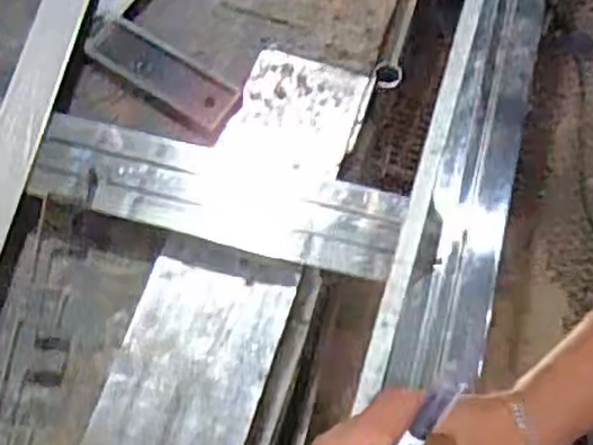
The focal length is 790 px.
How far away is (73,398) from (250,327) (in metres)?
0.142

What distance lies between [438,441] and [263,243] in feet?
0.728

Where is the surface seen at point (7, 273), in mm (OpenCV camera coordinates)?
(-227, 40, 598)

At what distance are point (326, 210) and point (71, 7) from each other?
0.971 ft

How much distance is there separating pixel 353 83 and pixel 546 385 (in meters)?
0.346

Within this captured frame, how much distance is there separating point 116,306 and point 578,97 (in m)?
1.359

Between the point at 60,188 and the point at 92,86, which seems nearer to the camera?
the point at 60,188

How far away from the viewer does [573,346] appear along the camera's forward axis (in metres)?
0.442

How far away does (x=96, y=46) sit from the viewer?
68.9 cm

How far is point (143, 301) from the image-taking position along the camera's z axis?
0.588m

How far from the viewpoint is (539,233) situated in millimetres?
1549

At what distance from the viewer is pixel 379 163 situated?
160.0 cm

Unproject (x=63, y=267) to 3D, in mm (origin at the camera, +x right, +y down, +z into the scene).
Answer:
(-184, 36, 606)

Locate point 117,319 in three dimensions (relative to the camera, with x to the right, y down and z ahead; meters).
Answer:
(-0.138, 0.075, 0.593)

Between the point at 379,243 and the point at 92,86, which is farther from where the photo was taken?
the point at 92,86

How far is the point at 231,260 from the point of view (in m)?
0.613

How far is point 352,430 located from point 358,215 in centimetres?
22.0

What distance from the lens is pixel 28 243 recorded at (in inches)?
23.99

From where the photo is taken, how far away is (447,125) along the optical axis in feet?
2.152

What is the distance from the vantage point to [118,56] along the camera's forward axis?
0.690 metres
